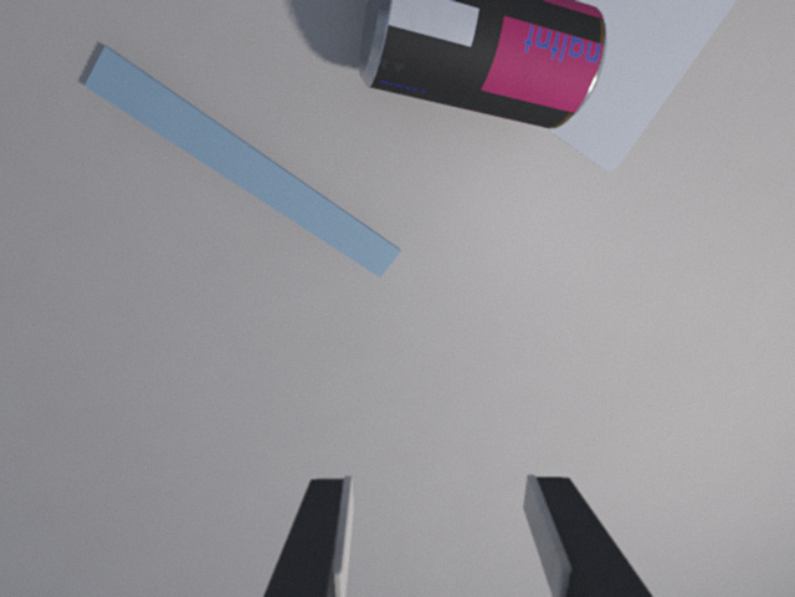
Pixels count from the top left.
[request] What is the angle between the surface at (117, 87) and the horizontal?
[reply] 0°
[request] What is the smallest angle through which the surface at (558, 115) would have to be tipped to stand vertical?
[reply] 40°
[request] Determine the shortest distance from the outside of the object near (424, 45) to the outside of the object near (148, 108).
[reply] 3in
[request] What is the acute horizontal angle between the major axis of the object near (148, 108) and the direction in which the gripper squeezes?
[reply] 38°
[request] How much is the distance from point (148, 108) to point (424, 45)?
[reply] 6in
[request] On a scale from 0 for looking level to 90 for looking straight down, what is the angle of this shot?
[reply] 62°
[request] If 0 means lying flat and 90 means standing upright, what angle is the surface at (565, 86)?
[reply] 19°
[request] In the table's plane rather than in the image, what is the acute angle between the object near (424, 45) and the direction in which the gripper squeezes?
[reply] 12°
